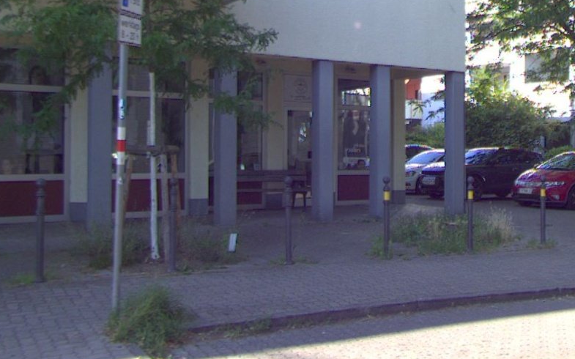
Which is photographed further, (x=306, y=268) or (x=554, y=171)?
(x=554, y=171)

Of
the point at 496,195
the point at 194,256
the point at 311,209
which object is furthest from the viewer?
the point at 496,195

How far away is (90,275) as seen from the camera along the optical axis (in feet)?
28.1

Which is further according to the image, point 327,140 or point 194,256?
point 327,140

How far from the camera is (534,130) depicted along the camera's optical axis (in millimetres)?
33304

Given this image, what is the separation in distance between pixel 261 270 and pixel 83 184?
3.87m

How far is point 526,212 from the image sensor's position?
15.4 m

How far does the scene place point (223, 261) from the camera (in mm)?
9176

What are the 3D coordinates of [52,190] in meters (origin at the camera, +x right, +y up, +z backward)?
(-3.82, -0.16, -12.30)

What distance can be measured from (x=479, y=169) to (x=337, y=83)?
4.95 metres

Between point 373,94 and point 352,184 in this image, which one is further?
point 352,184

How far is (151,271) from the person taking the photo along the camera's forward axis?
345 inches

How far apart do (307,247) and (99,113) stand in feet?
12.3

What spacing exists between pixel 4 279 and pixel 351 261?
4.15m

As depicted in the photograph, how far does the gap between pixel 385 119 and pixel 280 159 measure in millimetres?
2905

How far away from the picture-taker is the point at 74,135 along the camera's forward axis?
40.7 feet

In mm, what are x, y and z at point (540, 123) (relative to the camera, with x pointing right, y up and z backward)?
(12050, 2568, -33260)

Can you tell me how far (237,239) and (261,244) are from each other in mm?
513

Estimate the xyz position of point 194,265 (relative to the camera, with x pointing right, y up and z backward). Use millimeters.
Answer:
(-1105, -999, -8991)

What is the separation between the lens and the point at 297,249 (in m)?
10.4

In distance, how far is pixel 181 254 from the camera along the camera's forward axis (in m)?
9.13

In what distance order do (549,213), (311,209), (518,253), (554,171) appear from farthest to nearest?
(554,171)
(549,213)
(311,209)
(518,253)

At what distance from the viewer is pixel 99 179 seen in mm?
11334
